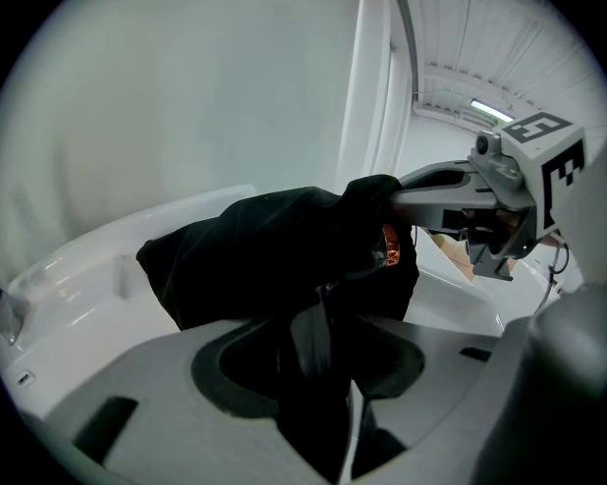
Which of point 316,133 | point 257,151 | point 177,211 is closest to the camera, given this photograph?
point 177,211

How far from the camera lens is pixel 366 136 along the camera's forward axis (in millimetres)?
771

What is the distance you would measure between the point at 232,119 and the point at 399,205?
466mm

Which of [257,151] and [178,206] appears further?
[257,151]

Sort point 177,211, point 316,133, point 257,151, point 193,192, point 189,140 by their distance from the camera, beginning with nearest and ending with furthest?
1. point 177,211
2. point 189,140
3. point 193,192
4. point 257,151
5. point 316,133

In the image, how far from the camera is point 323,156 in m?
0.752

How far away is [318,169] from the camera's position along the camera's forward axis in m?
0.764

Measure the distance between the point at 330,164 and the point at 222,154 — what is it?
676 millimetres

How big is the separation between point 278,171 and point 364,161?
2.087 ft

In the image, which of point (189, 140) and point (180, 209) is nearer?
point (180, 209)

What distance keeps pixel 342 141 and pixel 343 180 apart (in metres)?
0.258

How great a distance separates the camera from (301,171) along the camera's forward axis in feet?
2.139

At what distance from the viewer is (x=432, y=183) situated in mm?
122

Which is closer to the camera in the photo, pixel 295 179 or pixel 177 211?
pixel 177 211

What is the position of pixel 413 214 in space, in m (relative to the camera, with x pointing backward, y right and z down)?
(-0.106, 0.093, -0.023)

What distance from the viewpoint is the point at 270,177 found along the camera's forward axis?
0.525m

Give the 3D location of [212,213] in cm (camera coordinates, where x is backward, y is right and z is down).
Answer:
(-25.2, -17.1, -5.4)

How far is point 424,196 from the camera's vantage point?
0.098m

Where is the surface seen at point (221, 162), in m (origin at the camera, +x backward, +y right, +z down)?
(-0.356, -0.231, -0.223)

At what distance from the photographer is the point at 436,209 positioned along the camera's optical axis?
9.0 cm

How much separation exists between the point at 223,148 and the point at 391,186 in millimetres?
431

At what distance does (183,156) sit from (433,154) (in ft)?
13.704

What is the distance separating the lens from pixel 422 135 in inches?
88.83
